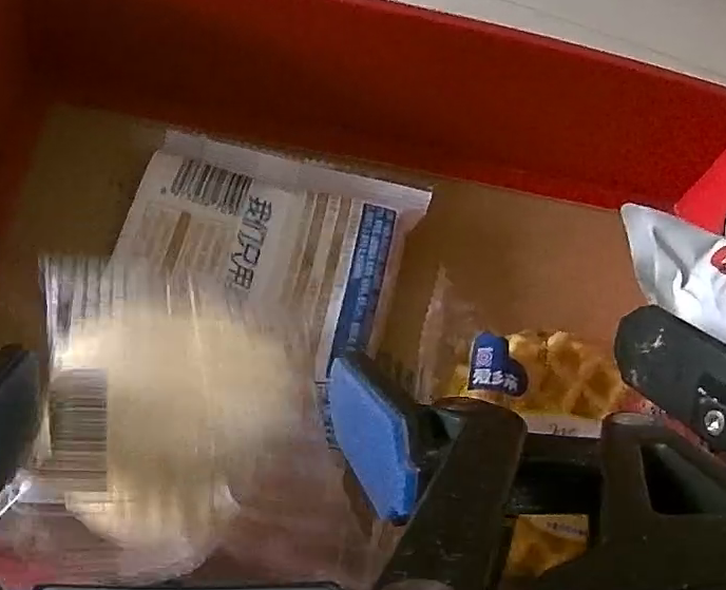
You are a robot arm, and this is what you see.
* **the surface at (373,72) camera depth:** 259 millimeters
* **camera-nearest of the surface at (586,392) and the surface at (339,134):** the surface at (586,392)
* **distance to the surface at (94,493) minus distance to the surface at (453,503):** 50 millimeters
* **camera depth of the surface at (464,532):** 79 millimeters
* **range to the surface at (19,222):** 245 millimeters
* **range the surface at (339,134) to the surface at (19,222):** 117 millimeters
